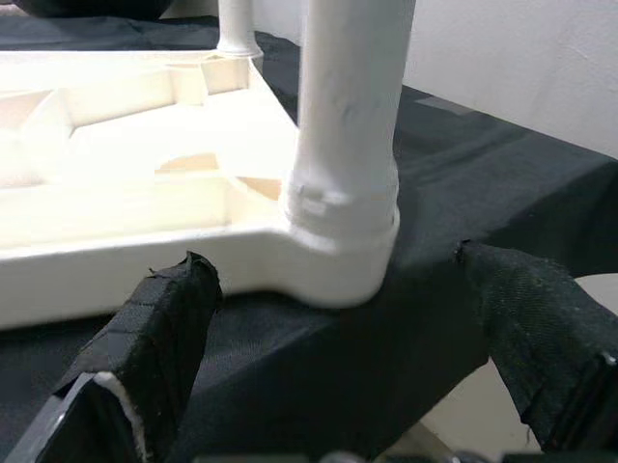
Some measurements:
From the viewpoint of this photo, point (x=313, y=356) is 175 mm away.
The distance from the camera to point (x=521, y=157) minus the distance to point (x=291, y=209) comes out to 166 mm.
From the look of it, point (x=292, y=248) is 165 mm from the camera.
In this image, the depth of point (x=188, y=266) is roughly 92 mm.
The camera's distance to point (x=310, y=208) comes out to 158 mm.
Point (x=188, y=266) lies at a distance from point (x=451, y=198) of about 213 mm.
